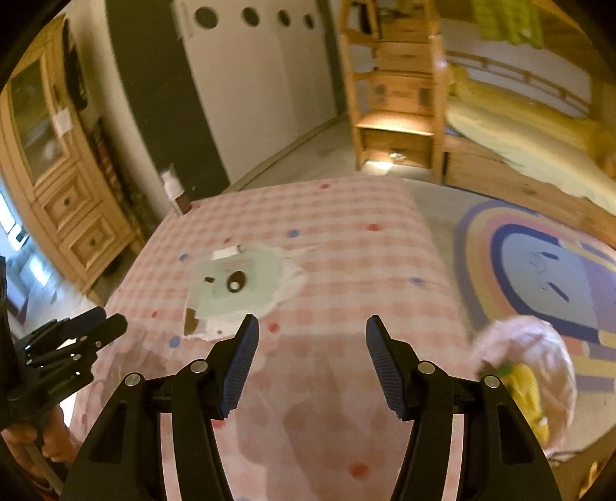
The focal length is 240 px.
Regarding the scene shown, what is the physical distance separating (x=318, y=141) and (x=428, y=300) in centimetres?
186.2

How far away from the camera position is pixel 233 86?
1028 mm

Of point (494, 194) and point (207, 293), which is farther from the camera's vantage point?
point (494, 194)

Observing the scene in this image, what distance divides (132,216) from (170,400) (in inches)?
57.15

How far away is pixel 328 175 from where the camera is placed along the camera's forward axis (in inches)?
51.62

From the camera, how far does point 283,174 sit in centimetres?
141.6

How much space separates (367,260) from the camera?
9.67 inches

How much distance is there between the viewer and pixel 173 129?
846 mm

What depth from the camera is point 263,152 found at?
144.4 centimetres

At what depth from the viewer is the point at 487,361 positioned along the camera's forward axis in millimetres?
336

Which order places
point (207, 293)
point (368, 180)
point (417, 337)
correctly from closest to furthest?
point (417, 337) → point (207, 293) → point (368, 180)

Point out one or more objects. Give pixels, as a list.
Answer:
- pink-lined trash bin (528, 370)

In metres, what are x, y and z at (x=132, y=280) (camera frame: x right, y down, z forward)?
(-0.283, 0.028, 0.297)

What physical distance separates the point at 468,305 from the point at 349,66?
45.46 inches

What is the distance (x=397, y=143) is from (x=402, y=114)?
0.233 meters

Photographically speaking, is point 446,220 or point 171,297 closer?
point 171,297

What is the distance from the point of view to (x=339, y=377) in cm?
16.7

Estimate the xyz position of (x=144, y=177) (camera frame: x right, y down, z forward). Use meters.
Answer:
(-0.870, -0.442, 0.954)
